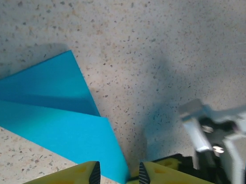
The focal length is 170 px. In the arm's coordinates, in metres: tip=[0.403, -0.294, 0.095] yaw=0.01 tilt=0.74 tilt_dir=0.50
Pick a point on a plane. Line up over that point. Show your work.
Plane: pixel (55, 110)
Going straight down, the gripper lands at: (64, 133)
Gap right in the picture ≈ -0.008 m
Gap up in the picture ≈ 0.021 m
Picture right, in the arm's axes = (cos(yaw), sin(yaw)) = (cos(0.01), sin(0.01)) = (1.000, 0.010)
Picture up, in the arm's axes = (-sin(yaw), cos(yaw)) = (-0.010, 1.000)
Move = gap right × picture right + gap up × picture up = -0.008 × (1.000, 0.010) + 0.021 × (-0.010, 1.000) = (-0.008, 0.021) m
Goal = tip + move = (0.403, -0.294) + (-0.008, 0.021) = (0.395, -0.273) m
Distance to move = √((-0.008)² + 0.021²) = 0.022 m
Lined up before moving (within 0.02 m)? 0.022 ≥ 0.02, so no
